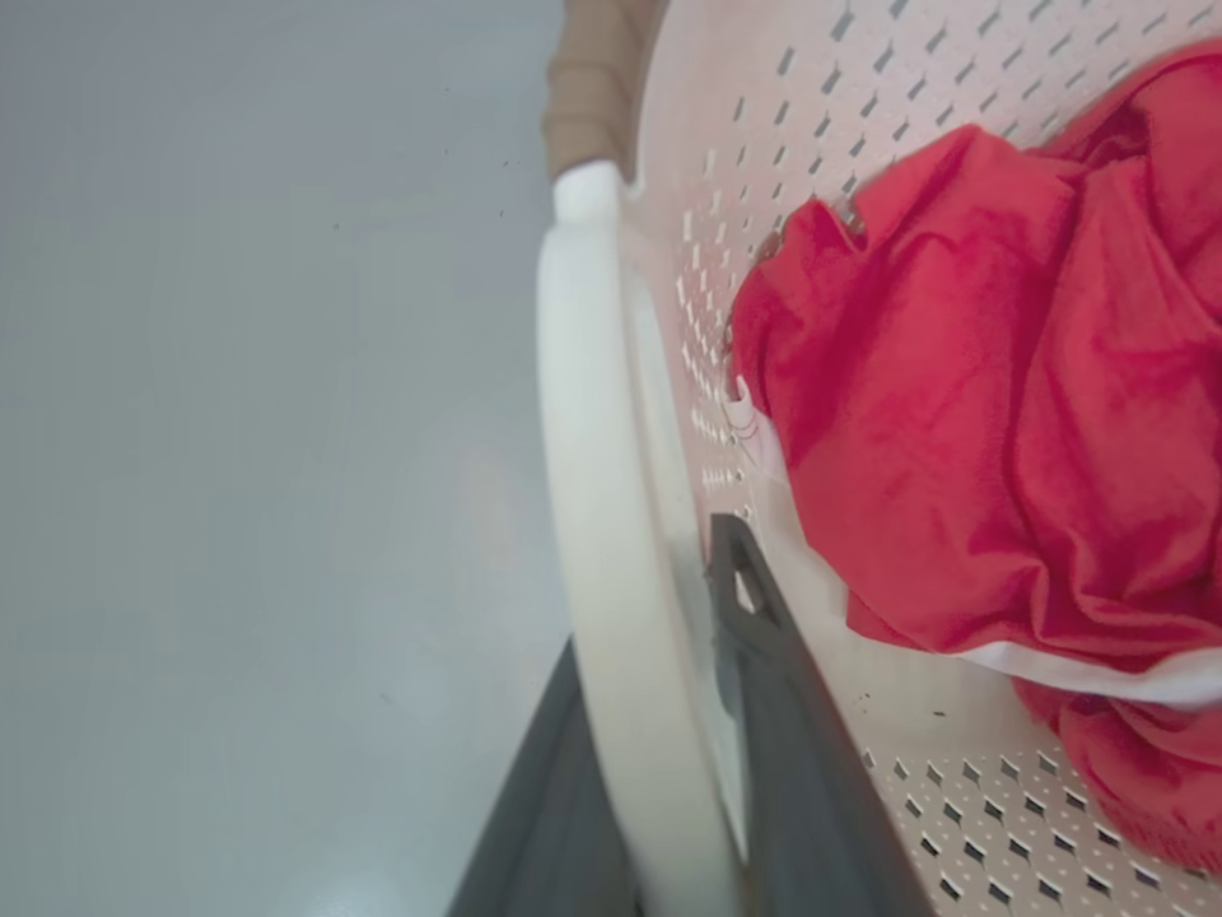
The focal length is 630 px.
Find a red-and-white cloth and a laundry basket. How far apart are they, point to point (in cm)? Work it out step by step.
Red-and-white cloth: pixel (1130, 371), depth ≈ 15.9 cm
Laundry basket: pixel (733, 103), depth ≈ 12.7 cm
Difference across the image ≈ 11.6 cm
Depth difference = 15.9 − 12.7 = 3.2 cm
Distance = √(difference across the image² + depth difference²) = √(11.6² + 3.2²) = 12.0 cm
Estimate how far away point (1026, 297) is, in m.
0.18
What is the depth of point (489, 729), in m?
0.22
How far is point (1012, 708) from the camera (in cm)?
19.9
